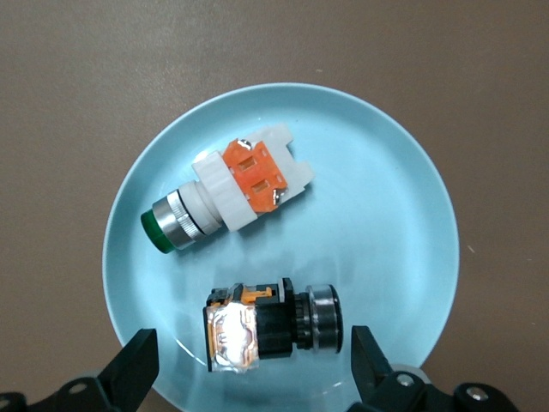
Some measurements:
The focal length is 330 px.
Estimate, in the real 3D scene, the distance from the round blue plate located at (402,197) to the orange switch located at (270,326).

~0.101 metres

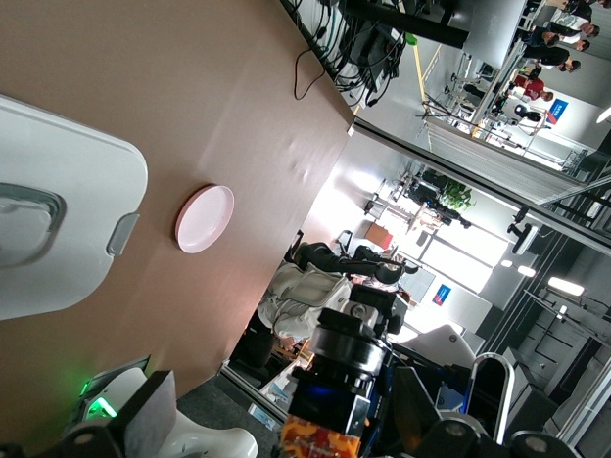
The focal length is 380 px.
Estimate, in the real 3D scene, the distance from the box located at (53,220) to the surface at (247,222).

~0.752 metres

